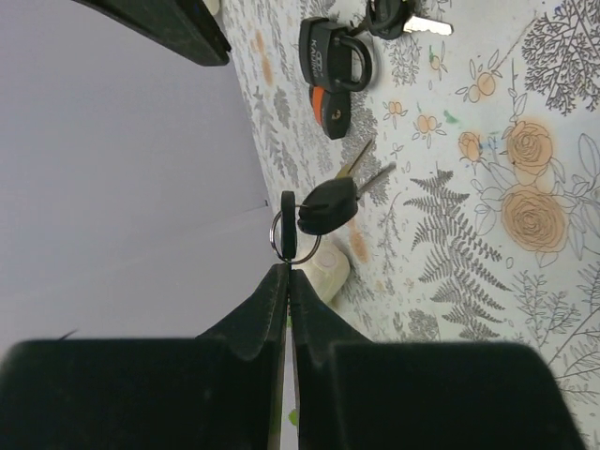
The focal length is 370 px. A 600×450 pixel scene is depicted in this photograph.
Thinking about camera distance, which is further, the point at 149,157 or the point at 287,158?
the point at 149,157

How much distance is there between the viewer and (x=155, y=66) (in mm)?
655

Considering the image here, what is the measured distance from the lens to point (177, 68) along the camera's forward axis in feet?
2.19

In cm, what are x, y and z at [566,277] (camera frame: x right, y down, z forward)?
(14.8, 2.7, 19.6)

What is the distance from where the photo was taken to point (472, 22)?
19.8 cm

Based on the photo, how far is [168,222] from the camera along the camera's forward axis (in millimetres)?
729

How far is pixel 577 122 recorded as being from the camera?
0.17 m

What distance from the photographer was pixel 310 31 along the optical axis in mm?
319

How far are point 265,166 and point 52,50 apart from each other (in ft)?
1.31

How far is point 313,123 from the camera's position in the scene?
439mm

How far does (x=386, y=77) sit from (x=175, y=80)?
0.51 m

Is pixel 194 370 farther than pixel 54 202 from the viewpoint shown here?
No

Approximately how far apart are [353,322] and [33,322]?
23.45 inches

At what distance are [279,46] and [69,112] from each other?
406mm

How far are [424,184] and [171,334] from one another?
2.220ft

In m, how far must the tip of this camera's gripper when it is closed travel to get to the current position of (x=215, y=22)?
0.09

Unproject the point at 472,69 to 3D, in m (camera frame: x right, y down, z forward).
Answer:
(0.103, -0.090, 0.208)

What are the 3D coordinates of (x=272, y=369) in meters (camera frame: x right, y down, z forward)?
(-0.003, 0.018, 0.046)

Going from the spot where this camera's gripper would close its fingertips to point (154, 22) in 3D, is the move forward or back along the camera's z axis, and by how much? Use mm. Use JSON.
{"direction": "back", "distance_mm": 39}

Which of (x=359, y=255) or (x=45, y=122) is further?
(x=45, y=122)

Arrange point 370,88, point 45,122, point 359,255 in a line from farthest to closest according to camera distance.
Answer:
point 45,122 > point 359,255 > point 370,88

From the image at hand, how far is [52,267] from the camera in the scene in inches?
26.48

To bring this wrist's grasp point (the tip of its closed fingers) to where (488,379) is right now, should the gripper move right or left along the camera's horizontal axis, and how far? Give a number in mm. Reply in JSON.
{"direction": "right", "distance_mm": 18}

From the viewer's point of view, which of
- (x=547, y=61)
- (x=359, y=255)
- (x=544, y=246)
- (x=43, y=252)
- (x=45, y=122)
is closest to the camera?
(x=547, y=61)

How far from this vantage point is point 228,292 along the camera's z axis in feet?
2.67

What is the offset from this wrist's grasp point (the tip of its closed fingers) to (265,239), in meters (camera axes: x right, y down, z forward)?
(-0.058, 0.006, 0.661)

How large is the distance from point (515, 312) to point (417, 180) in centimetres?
11.6
